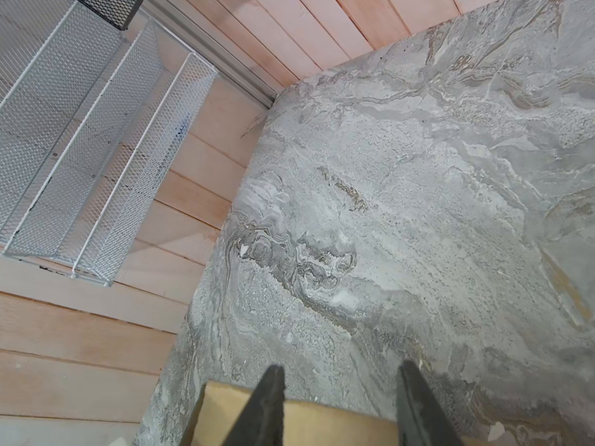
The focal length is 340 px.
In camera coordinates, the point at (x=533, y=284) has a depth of 9 in.
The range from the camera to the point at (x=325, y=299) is 14 in.
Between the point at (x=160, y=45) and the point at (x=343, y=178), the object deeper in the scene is the point at (x=160, y=45).
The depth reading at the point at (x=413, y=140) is 14 in.
